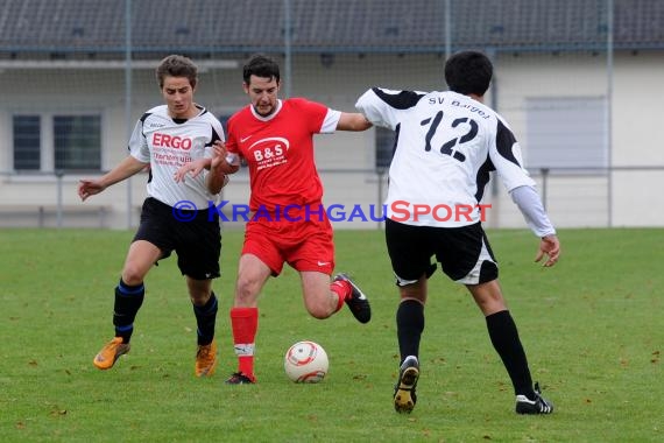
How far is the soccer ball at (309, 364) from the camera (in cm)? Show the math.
Opposite edges: (283, 362), (329, 362)
True size: about 27.6 cm
Size in the image = 329 - 283 = 46 px
Focal length: about 2810 px
Depth = focal length * true size / size in the image = 2810 * 27.6 / 46 = 1686.0 cm
